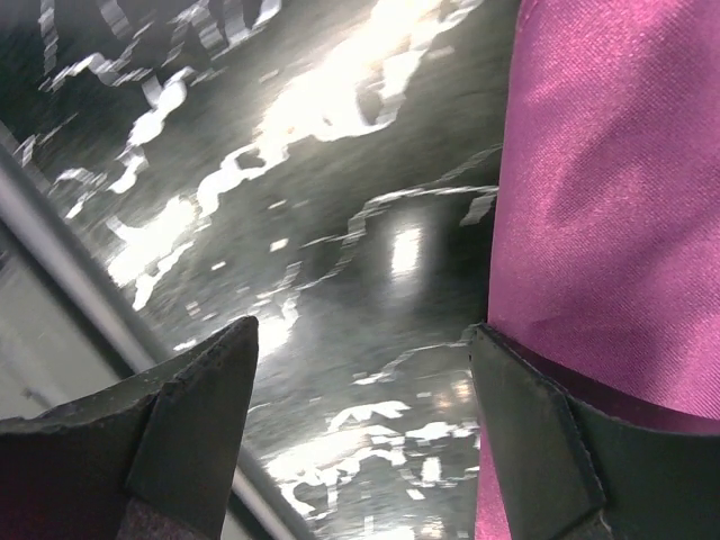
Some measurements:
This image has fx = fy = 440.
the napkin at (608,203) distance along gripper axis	0.007 m
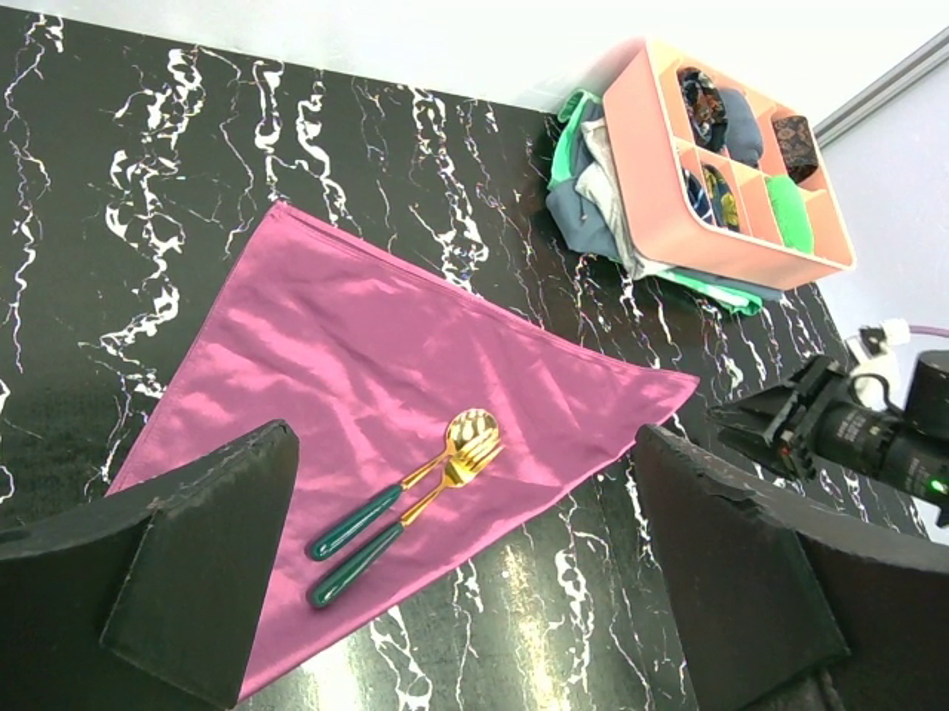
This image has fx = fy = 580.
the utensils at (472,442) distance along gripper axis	0.178 m
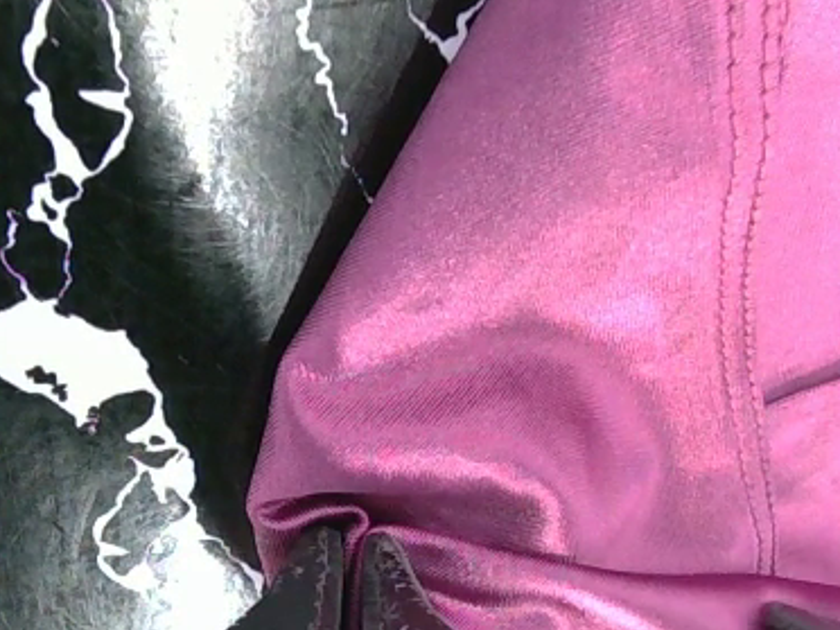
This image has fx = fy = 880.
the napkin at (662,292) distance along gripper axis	0.031 m
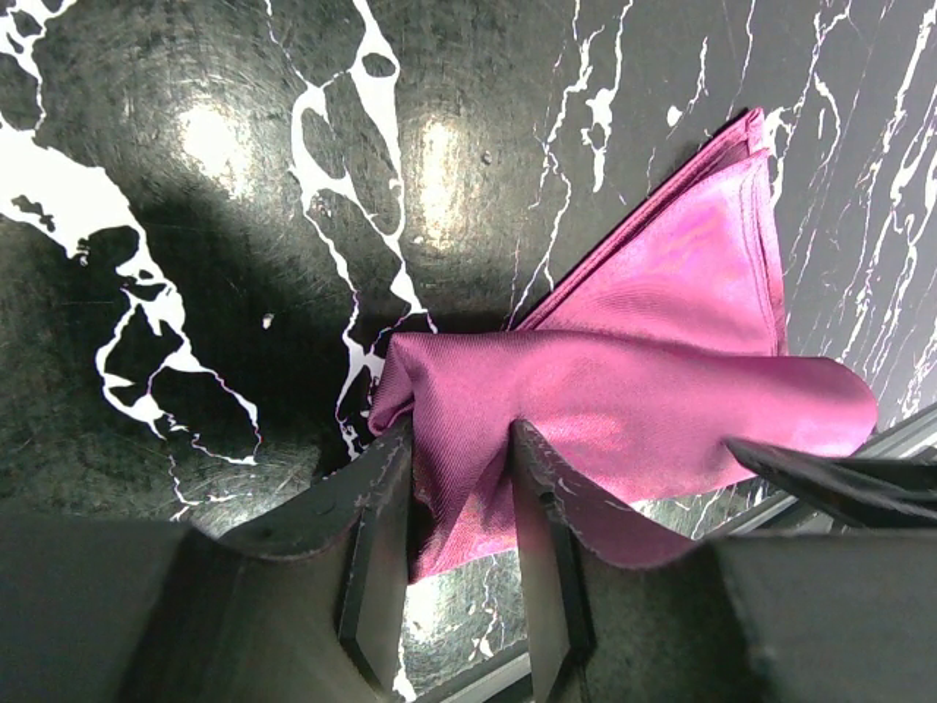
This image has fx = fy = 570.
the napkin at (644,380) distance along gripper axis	0.025 m
